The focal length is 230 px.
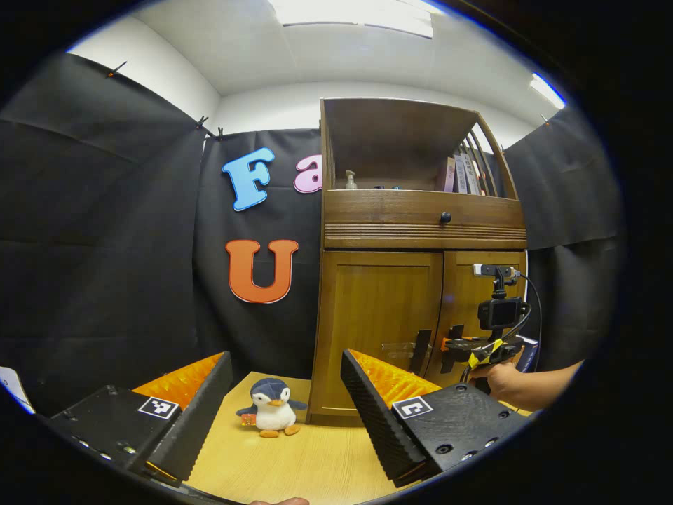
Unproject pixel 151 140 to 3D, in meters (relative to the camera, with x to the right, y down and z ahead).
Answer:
(-0.729, -0.548, 0.579)

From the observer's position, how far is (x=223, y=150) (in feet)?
3.215

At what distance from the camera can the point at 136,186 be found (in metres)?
0.552

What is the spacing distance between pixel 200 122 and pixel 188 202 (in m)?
0.542

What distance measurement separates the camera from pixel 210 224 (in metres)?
0.882

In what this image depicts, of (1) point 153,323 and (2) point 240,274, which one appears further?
(2) point 240,274

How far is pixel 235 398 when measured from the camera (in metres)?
0.558

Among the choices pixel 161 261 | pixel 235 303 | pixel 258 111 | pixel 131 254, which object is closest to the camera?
pixel 131 254

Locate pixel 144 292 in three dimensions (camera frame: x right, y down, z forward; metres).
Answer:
(-0.685, 0.167, 0.583)

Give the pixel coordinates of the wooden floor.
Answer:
(295, 466)

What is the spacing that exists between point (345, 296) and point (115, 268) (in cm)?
75.5

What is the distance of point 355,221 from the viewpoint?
0.504 m

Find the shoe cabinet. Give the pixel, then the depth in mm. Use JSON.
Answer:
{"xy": [421, 231], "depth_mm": 490}

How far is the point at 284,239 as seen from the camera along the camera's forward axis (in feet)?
3.097

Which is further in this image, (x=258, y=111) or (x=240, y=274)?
(x=258, y=111)

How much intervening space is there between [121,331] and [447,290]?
1008mm

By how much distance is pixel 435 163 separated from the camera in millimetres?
938

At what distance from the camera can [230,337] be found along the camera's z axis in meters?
0.876

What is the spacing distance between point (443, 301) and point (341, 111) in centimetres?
78.1
